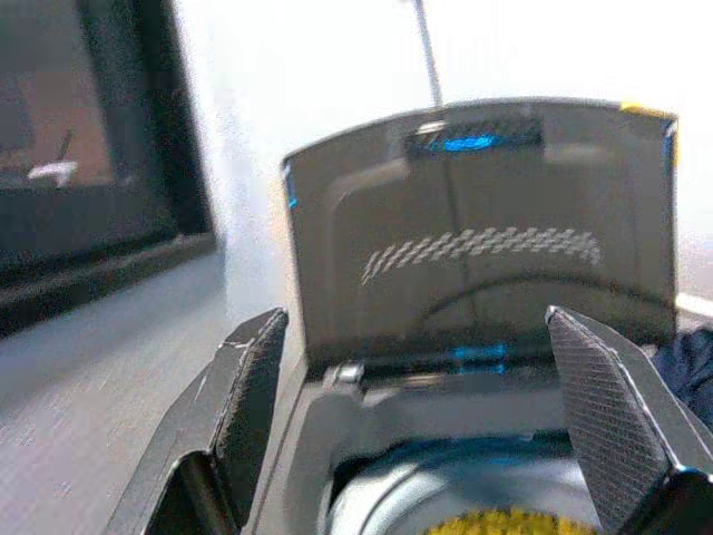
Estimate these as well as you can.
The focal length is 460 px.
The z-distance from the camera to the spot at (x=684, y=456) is 6.5cm.
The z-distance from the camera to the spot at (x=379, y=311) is 47.7cm.
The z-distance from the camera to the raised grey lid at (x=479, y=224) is 46.0cm.
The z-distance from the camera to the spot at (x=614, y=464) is 7.9cm.
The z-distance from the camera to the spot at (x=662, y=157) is 46.3cm.
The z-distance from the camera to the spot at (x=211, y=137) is 61.0cm.
